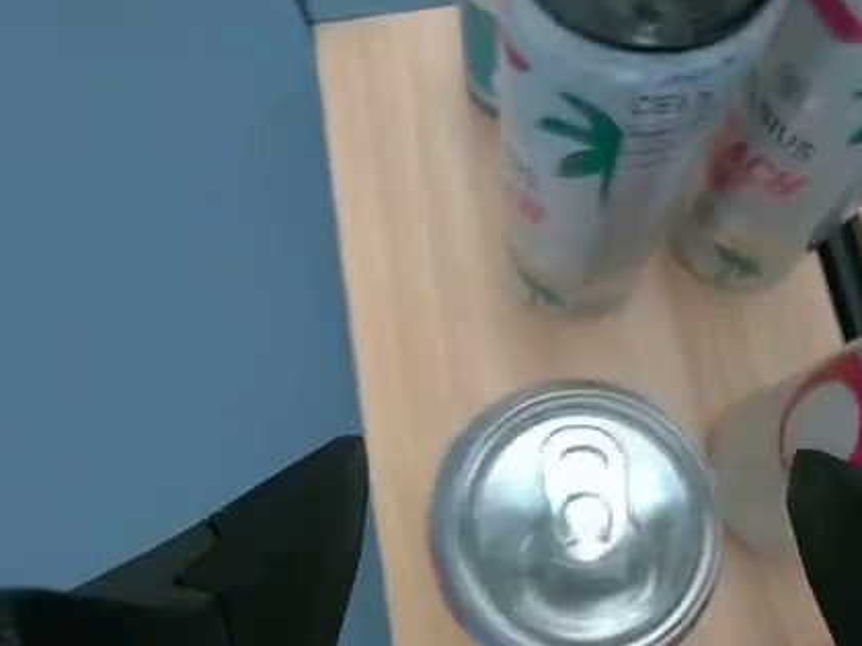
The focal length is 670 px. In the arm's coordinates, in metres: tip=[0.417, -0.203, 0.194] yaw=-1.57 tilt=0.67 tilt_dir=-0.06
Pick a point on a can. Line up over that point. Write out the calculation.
Can: at (573, 517)
Going straight down, the gripper lands at: (573, 496)
Gap right in the image ≈ 0.000 m
Gap up in the image ≈ -0.004 m
Image right, in the arm's axes = (cos(yaw), sin(yaw)) = (cos(-1.57), sin(-1.57)) = (0.001, -1.000)
Image up, in the arm's axes = (-sin(yaw), cos(yaw)) = (1.000, 0.001)
Move = gap right * image right + gap up * image up = 0.000 * (0.001, -1.000) + (-0.004) * (1.000, 0.001) = (-0.004, 0.000) m
New position = tip + move = (0.417, -0.203) + (-0.004, 0.000) = (0.413, -0.203) m
Distance to move = sqrt((-0.004)^2 + 0.000^2) = 0.004 m
Already lined up (within 0.02 m)? 0.004 < 0.02, so yes
